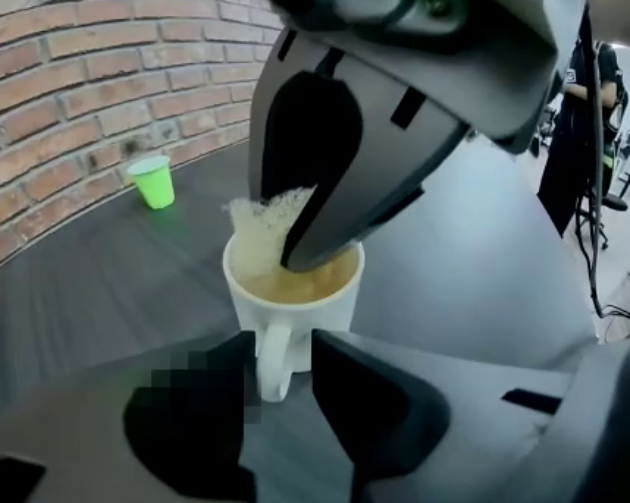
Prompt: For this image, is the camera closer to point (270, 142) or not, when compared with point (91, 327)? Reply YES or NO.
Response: YES

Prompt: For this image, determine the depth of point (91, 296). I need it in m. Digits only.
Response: 0.193

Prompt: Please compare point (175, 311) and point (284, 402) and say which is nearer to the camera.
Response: point (284, 402)

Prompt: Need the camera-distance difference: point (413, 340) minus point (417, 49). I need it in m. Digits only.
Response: 0.129

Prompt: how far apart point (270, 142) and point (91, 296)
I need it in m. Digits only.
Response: 0.286

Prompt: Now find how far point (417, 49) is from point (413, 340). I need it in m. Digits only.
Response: 0.207

